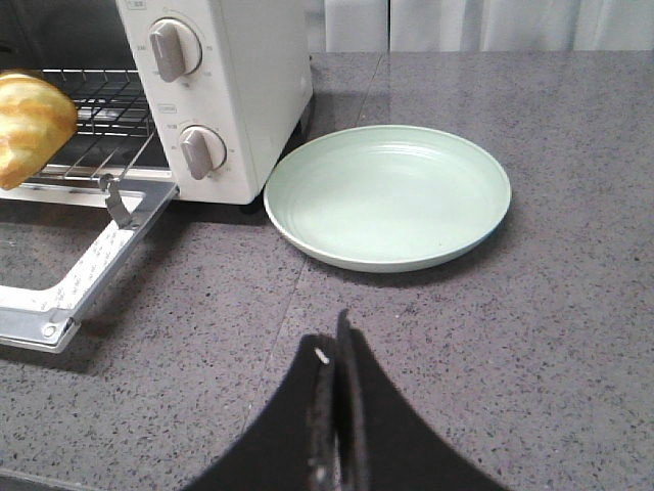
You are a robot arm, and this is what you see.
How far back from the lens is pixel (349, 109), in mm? 580 mm.
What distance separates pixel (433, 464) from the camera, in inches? 2.6 in.
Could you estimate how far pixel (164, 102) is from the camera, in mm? 357 mm.
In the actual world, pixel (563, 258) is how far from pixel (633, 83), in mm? 332 mm.
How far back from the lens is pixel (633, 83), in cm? 57.5 cm.
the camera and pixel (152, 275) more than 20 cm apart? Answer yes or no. Yes.
